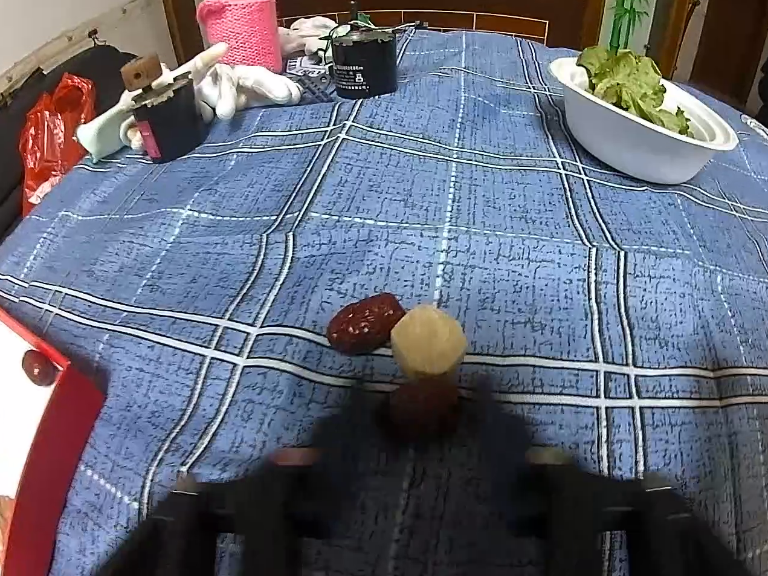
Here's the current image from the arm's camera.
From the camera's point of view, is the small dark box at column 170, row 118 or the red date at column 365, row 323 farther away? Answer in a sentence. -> The more distant is the small dark box.
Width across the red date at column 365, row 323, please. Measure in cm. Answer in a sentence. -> That'd be about 1.9 centimeters.
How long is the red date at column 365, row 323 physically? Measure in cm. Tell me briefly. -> 3.0 centimeters or so.
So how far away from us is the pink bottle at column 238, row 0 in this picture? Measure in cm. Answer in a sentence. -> I'd say 25.2 centimeters.
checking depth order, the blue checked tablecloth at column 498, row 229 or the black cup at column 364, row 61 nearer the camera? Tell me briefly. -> Should be the blue checked tablecloth.
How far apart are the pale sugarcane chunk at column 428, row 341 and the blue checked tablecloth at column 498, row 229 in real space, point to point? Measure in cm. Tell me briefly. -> Roughly 7.9 centimeters.
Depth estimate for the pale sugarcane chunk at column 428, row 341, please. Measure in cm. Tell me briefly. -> Roughly 12.6 centimeters from the viewpoint.
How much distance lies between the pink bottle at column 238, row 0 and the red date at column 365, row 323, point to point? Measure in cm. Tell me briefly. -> Around 35.6 centimeters.
